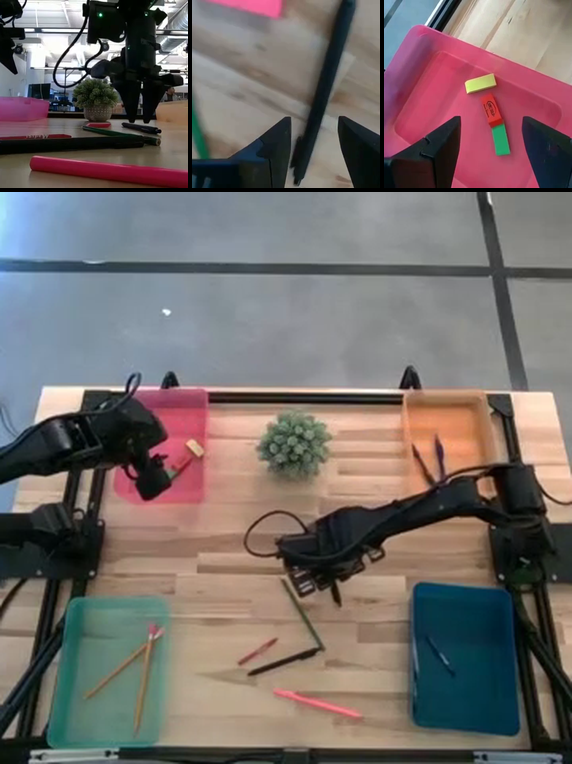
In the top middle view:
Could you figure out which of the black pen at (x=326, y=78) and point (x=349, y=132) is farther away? I'd go with the black pen at (x=326, y=78).
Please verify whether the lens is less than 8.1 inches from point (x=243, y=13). Yes.
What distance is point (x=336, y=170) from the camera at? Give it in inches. Looks like 5.3 inches.
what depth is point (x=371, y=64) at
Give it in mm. I'd estimate 104 millimeters.
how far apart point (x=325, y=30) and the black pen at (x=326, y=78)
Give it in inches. Somewhere around 1.2 inches.
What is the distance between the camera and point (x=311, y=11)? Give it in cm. About 9.9 centimeters.
